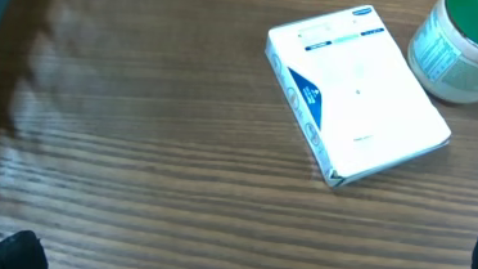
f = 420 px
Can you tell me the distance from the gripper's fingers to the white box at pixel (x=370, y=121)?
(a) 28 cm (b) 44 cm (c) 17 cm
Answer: c
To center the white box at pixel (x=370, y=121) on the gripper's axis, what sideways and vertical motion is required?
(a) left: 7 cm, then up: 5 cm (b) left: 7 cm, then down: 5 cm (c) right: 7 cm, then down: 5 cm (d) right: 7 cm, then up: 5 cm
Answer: c
